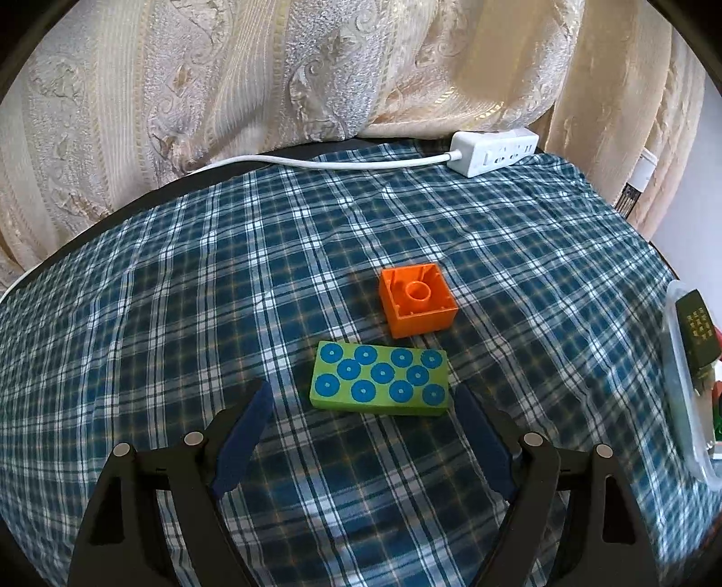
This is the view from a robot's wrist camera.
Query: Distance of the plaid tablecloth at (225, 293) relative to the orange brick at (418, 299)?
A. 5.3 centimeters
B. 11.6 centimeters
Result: B
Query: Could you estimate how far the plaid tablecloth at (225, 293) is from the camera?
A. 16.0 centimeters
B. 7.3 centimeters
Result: A
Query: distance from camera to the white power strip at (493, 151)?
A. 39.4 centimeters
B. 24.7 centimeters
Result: B
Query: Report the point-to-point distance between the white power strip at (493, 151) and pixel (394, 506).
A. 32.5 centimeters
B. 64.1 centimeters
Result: A
